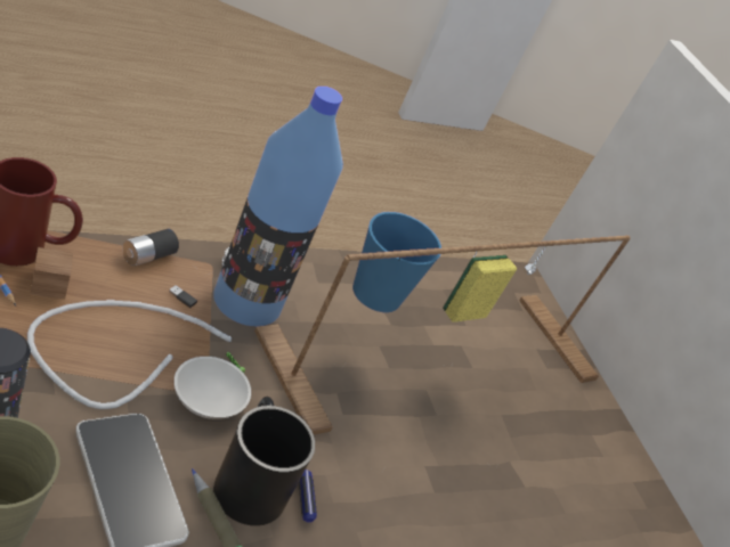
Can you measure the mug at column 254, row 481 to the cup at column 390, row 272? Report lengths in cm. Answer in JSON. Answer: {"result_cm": 28.1}
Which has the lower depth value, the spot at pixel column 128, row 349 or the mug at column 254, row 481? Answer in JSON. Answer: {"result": "mug at column 254, row 481"}
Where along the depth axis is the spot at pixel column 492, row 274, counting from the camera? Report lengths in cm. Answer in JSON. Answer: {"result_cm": 107.2}
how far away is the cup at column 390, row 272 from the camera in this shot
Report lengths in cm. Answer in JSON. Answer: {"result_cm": 102.8}
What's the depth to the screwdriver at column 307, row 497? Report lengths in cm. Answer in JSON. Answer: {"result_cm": 95.6}
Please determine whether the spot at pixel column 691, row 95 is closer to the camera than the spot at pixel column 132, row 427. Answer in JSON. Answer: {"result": false}
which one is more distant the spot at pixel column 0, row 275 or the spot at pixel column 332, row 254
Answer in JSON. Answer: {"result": "spot at pixel column 332, row 254"}
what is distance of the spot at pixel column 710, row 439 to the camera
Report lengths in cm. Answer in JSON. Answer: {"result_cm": 113.0}
